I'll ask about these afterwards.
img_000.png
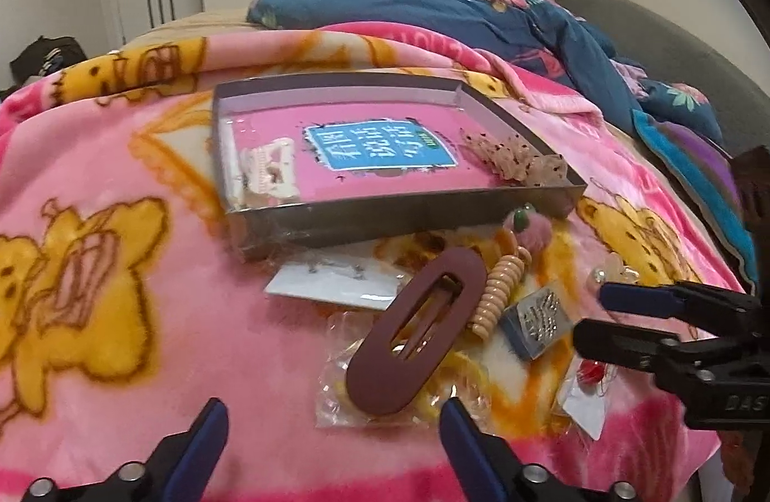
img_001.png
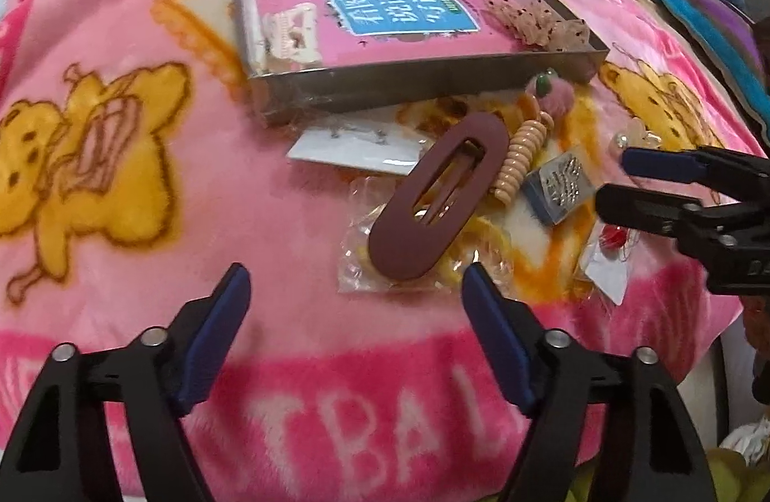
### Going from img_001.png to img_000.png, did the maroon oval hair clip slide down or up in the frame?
down

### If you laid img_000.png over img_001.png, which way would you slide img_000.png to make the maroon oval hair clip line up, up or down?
up

